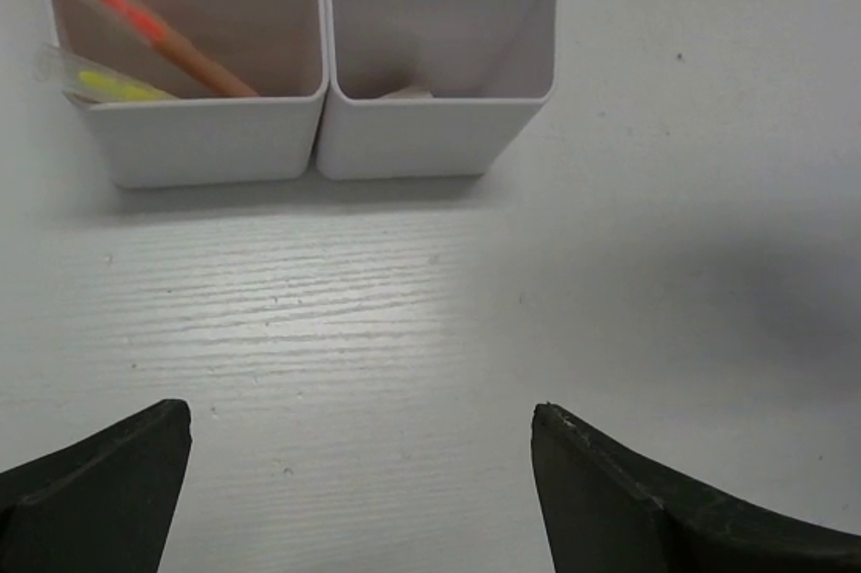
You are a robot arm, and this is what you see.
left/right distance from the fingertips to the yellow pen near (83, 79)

9.7 cm to the left

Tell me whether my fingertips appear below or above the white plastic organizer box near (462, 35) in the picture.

below

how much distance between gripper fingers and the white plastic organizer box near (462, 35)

20.5 cm

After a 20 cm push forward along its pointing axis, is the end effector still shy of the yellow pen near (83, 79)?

no

